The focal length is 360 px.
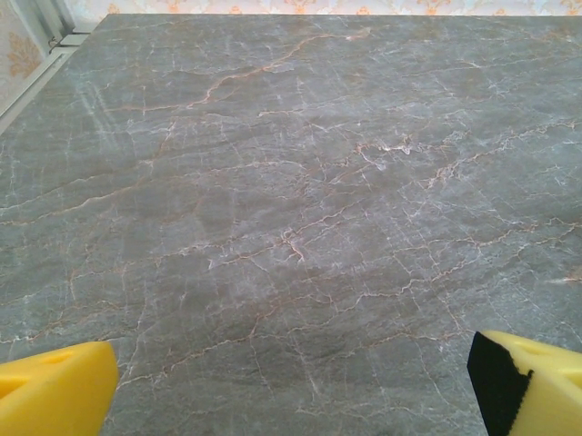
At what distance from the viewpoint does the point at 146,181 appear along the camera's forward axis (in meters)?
0.23

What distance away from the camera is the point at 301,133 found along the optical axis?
0.26 metres

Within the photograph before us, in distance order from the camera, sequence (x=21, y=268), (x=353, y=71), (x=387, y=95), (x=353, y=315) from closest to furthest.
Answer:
(x=353, y=315), (x=21, y=268), (x=387, y=95), (x=353, y=71)

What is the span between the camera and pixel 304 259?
0.19 metres

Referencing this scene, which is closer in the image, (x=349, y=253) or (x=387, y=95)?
(x=349, y=253)

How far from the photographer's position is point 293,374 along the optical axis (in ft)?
0.51

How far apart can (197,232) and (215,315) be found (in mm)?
52

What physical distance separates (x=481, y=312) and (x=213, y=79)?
26.5 cm

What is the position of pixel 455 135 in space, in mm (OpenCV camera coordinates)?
(119, -59, 252)

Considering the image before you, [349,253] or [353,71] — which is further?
[353,71]

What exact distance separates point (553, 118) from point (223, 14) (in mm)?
338

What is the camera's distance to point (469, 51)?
1.070ft

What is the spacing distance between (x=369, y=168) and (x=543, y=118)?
14.5 centimetres

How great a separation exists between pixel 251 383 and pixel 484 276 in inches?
5.01

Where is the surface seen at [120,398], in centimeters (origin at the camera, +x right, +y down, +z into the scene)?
(-7.1, 7.7, 15.1)

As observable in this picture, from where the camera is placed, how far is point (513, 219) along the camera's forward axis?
205 mm

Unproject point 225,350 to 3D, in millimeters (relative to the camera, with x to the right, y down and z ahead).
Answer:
(-28, 60, 163)

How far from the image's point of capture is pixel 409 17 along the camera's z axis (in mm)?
372

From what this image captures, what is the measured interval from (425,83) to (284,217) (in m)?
0.18

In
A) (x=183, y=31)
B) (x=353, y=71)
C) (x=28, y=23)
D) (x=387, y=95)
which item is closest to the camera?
(x=387, y=95)

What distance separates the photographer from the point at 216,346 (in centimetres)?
16.4

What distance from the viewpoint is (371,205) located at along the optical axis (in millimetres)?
214

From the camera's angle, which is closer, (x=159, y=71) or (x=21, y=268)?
(x=21, y=268)
